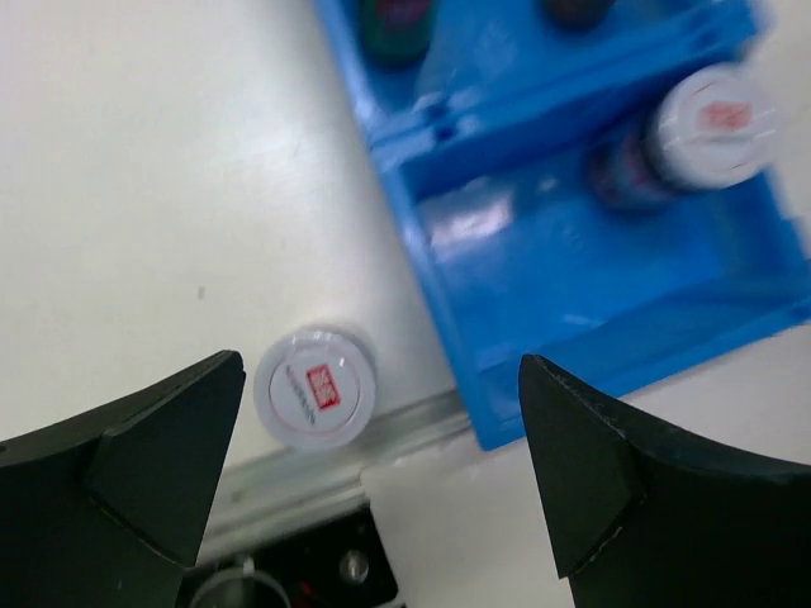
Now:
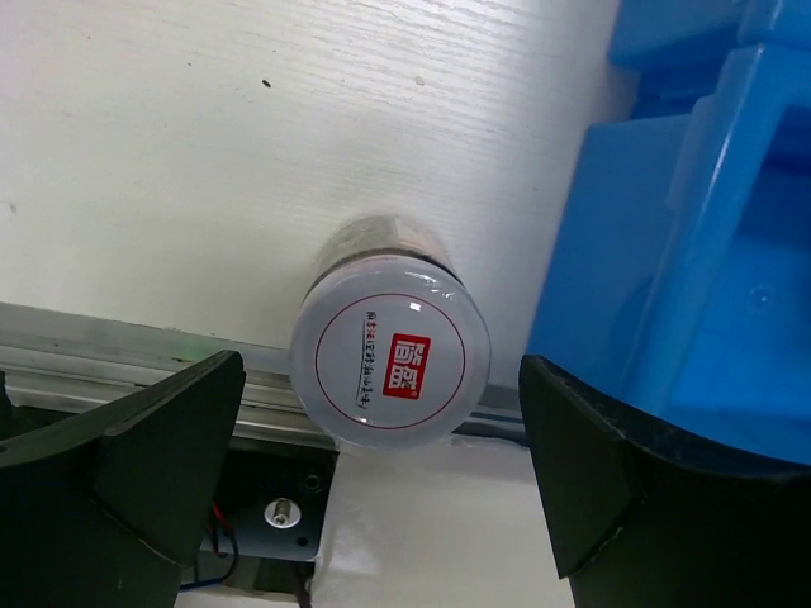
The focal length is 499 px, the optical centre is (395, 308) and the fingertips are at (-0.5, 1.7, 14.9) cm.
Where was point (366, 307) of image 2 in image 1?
[284, 365]
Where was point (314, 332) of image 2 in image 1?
[264, 391]
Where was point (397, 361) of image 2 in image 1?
[316, 386]
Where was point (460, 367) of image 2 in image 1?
[353, 373]
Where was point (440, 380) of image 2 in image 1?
[346, 386]
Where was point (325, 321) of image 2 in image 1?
[266, 383]
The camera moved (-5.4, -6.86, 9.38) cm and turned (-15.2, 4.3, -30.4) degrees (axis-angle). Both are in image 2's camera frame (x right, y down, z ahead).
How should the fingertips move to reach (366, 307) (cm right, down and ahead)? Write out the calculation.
Same point in image 1: (284, 365)
Lens distortion: small
With the camera's turn undone = (284, 365) rotated by (15.2, -4.3, 30.4) degrees = (264, 161)
Shift in y = 161 - 307 = -146 px
Pixels from centre = 161 - 308 = -147 px
Depth = (focal length · move down - pixels from centre · move ahead) / shift = (499 · (-6.86) - (-147) · 9.38) / (-146) = (-3423.14 - (-1378.86)) / (-146) = -2044.28 / (-146) = 14.0 cm
Right of the camera = (x - centre x) · depth / focal length = (366 - 395) · 14.0 / 499 = -0.8 cm
Down from the camera = (y - centre y) · depth / focal length = (307 - 308) · 14.0 / 499 = 0.0 cm
From the fingertips = (right, down, depth) - fingertips = (-0.8, 0.0, 14.0) - (-0.5, 1.7, 14.9) = (-0.3, -1.7, -0.9) cm
Is that point where the fingertips would close? no
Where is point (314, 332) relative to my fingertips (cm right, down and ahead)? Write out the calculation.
Same point in image 1: (264, 391)
Lens distortion: small
With the camera's turn undone = (264, 391) rotated by (15.2, -4.3, 30.4) degrees = (233, 174)
Shift in y = 174 - 332 = -158 px
Pixels from centre = 174 - 308 = -134 px
Depth = (focal length · move down - pixels from centre · move ahead) / shift = (499 · (-6.86) - (-134) · 9.38) / (-158) = (-3423.14 - (-1256.92)) / (-158) = -2166.22 / (-158) = 13.7 cm
Right of the camera = (x - centre x) · depth / focal length = (314 - 395) · 13.7 / 499 = -2.2 cm
Down from the camera = (y - centre y) · depth / focal length = (332 - 308) · 13.7 / 499 = 0.7 cm
From the fingertips = (right, down, depth) - fingertips = (-2.2, 0.7, 13.7) - (-0.5, 1.7, 14.9) = (-1.7, -1.0, -1.2) cm
Is that point where the fingertips would close? maybe
